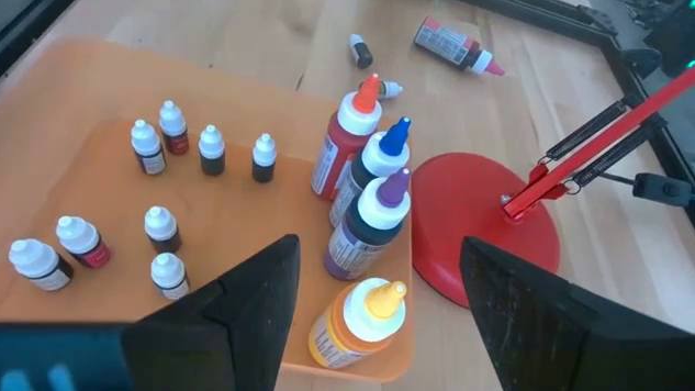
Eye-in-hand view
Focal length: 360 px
### distance from camera to point (154, 28)?
a) 14 inches
b) 7 inches
c) 2 inches
d) 4 inches
a

### Has point (73, 120) got more than 20 inches of space between it and the camera?
a) Yes
b) No
b

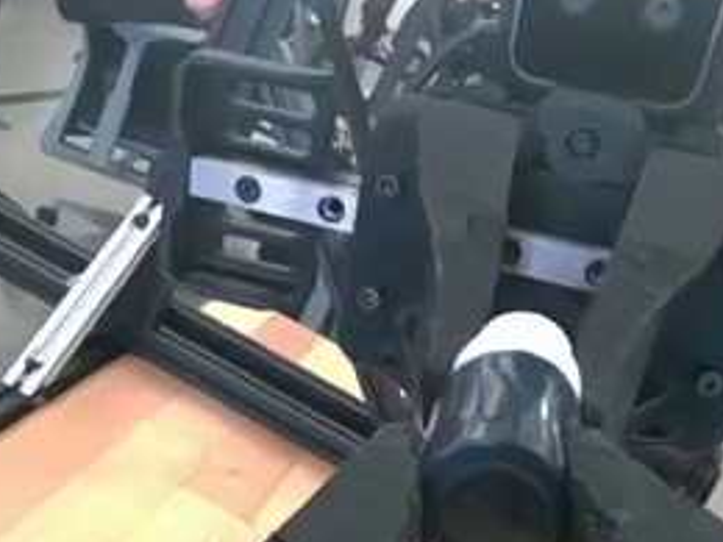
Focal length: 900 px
### distance from camera to point (84, 501)?
a) 12 inches
b) 8 inches
c) 28 inches
d) 19 inches
d

### Has point (87, 468) got more than 10 inches of space between it and the camera?
a) No
b) Yes
b

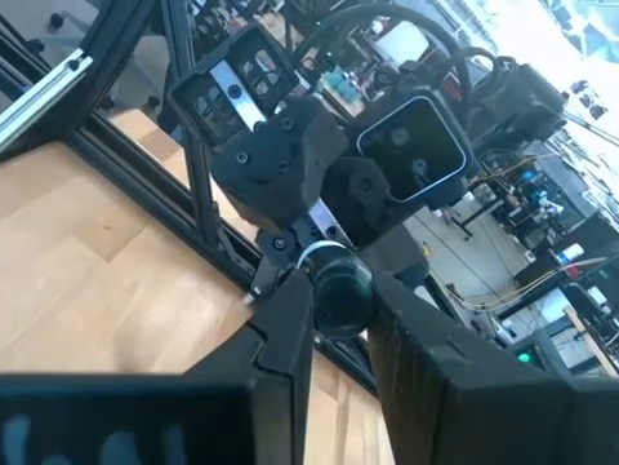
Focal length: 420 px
### distance from camera to point (61, 333)?
a) 13 inches
b) 5 inches
c) 8 inches
a

### Has point (502, 301) got more than 300 inches of space between it and the camera?
a) No
b) Yes
a

